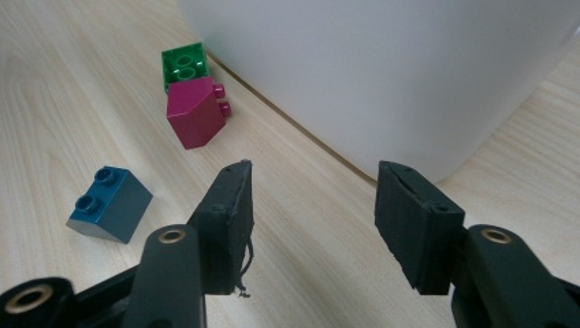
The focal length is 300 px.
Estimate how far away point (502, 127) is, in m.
0.189
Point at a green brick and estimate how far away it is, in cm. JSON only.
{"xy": [183, 59], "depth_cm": 22.4}
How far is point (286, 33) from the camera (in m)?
0.141
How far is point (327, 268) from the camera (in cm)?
14.9
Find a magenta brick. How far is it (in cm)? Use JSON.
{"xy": [199, 112], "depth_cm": 18.3}
